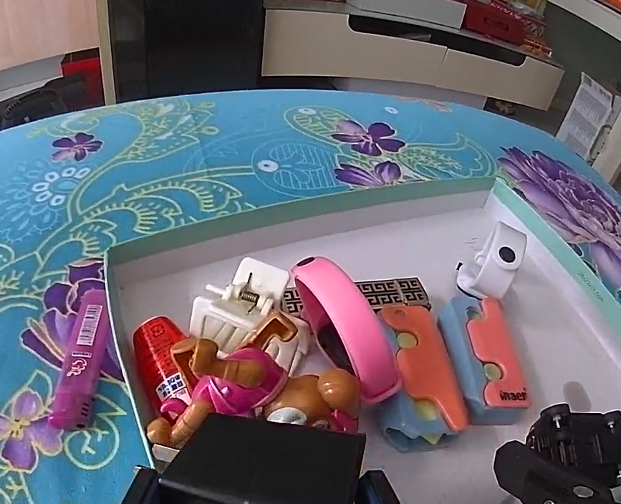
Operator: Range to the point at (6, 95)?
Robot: 1.275 meters
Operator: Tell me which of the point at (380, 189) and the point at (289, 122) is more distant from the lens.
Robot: The point at (289, 122)
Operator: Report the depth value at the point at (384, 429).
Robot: 0.179 meters
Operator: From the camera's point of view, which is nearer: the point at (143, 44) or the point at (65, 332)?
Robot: The point at (65, 332)
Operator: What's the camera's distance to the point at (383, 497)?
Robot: 0.094 meters
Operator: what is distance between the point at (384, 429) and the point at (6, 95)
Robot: 1.715 meters
